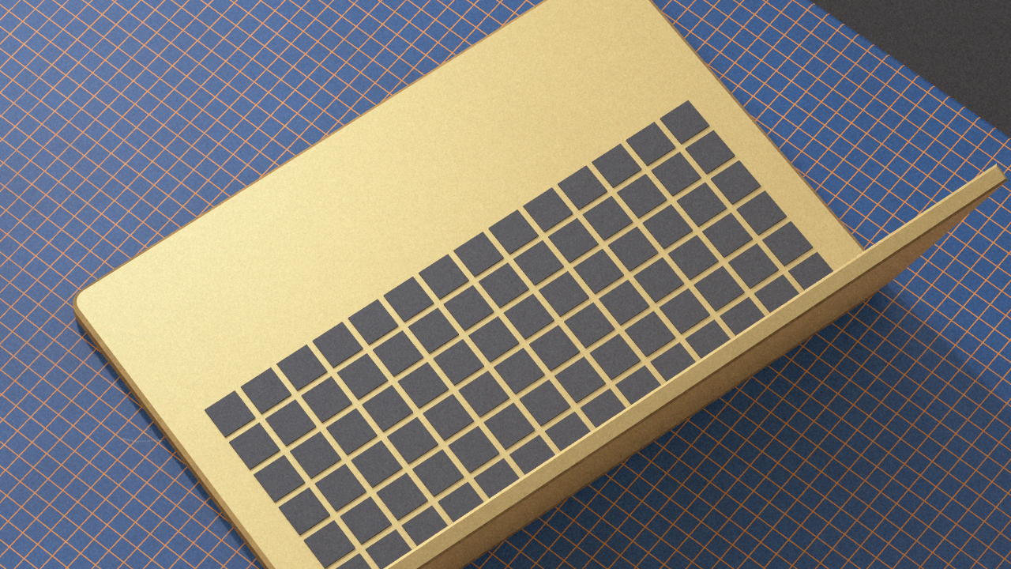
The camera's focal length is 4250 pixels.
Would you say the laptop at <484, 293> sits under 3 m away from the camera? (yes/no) yes
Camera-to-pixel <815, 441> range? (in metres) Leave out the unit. 1.85
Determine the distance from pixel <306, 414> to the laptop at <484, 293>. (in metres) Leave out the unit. 0.10
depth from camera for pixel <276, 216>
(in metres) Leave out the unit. 1.89
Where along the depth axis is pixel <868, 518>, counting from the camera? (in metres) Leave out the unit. 1.84
